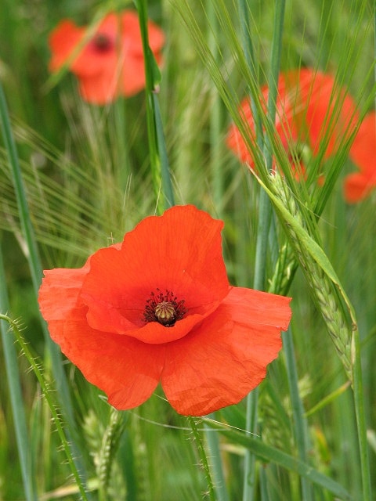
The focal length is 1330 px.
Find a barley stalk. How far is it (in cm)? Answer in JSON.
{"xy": [316, 279], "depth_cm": 41.6}
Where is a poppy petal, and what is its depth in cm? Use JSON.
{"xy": [157, 271], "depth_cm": 42.7}
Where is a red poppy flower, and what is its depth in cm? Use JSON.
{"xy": [165, 318], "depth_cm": 43.2}
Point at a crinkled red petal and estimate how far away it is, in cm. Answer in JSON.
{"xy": [98, 347], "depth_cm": 40.4}
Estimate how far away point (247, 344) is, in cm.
40.1
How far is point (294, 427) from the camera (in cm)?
50.8
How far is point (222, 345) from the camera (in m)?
0.402
